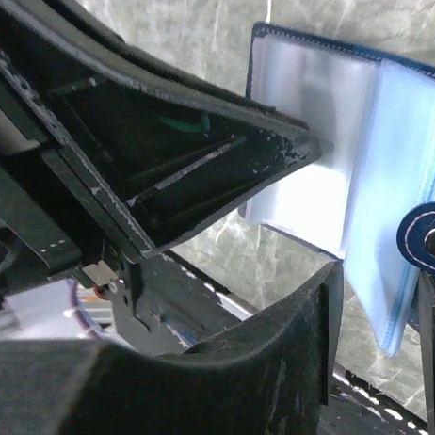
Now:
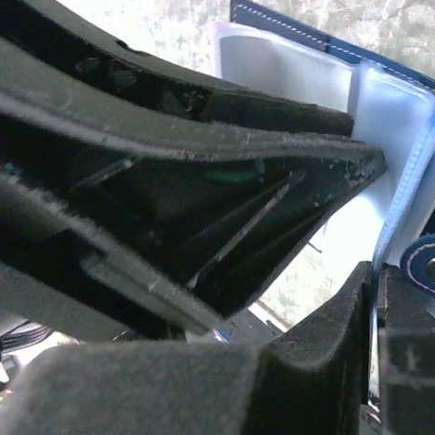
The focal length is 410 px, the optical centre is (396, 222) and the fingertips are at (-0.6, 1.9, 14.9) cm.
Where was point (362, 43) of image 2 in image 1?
[391, 33]
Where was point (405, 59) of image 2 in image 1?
out of view
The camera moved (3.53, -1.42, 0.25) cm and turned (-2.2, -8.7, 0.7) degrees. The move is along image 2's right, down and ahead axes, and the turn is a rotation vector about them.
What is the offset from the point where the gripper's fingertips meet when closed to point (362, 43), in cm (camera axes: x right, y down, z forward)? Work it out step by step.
Match in image 1: (391, 33)
Lens distortion: small
Without the rotation = (391, 33) rotated by (2.2, 8.7, -0.7) degrees = (452, 11)
Parallax in x = 452 - 362 = 90 px
Pixels from centre = 452 - 396 = 56 px
Depth = (focal length × move right - pixels from centre × move ahead) / parallax = (410 × 3.53 - 56 × 0.25) / 90 = (1447.3 - 14) / 90 = 1433.3 / 90 = 15.9 cm
Right of the camera = (x - centre x) × depth / focal length = (362 - 396) × 15.9 / 410 = -1.3 cm
Down from the camera = (y - centre y) × depth / focal length = (43 - 222) × 15.9 / 410 = -6.9 cm
Offset = (right, down, depth) - fingertips = (-1.3, -6.9, 15.9) - (-0.6, 1.9, 14.9) = (-0.7, -8.8, 1.0) cm
Is that point where the fingertips would close? no
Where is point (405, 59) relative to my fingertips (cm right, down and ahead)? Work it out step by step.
Match in image 1: out of view, so can't triangulate
Depth ≈ 14.7 cm
Right of the camera = (x - centre x) × depth / focal length = (405 - 396) × 14.7 / 410 = 0.3 cm
Down from the camera = (y - centre y) × depth / focal length = (59 - 222) × 14.7 / 410 = -5.8 cm
Offset = (right, down, depth) - fingertips = (0.3, -5.8, 14.7) - (-0.6, 1.9, 14.9) = (0.9, -7.7, -0.2) cm
Is that point where the fingertips would close? no
